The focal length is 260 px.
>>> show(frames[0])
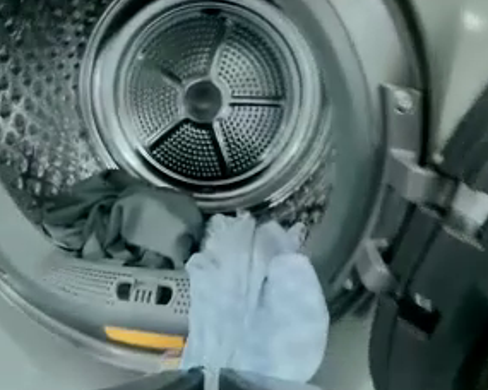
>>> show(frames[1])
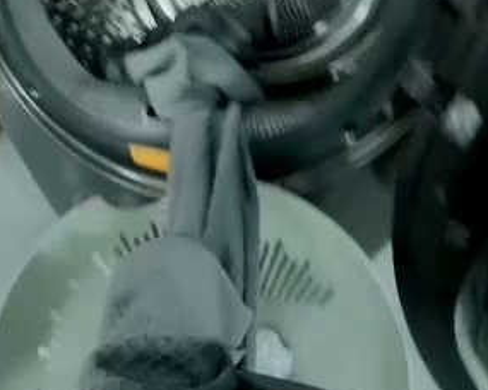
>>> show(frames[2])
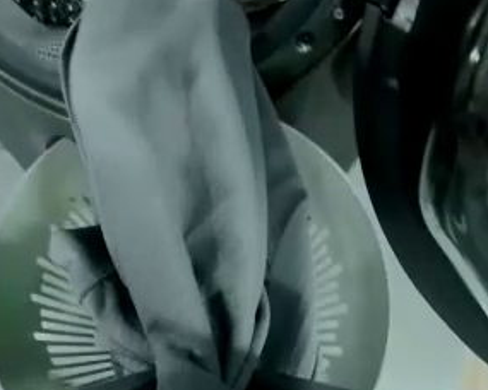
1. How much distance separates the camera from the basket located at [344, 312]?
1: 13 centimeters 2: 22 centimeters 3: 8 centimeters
2: 22 centimeters
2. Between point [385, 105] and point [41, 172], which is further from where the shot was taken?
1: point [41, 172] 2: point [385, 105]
1: point [41, 172]
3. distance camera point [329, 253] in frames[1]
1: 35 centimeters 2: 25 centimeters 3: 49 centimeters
2: 25 centimeters
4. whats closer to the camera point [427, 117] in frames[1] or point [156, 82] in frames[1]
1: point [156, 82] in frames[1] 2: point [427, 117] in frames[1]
2: point [427, 117] in frames[1]
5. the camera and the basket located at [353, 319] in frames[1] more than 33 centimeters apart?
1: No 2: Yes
1: No
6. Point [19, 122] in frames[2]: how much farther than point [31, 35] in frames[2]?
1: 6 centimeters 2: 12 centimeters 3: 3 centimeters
1: 6 centimeters
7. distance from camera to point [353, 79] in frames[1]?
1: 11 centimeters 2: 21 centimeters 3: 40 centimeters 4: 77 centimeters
2: 21 centimeters
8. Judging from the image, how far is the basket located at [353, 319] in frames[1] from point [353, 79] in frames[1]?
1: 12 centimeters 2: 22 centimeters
2: 22 centimeters
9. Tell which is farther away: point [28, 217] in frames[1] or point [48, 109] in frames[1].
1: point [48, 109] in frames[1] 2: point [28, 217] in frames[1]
2: point [28, 217] in frames[1]
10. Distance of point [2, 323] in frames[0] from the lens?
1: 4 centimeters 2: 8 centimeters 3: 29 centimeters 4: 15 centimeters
3: 29 centimeters
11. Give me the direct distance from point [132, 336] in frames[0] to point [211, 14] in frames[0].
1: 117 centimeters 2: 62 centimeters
2: 62 centimeters
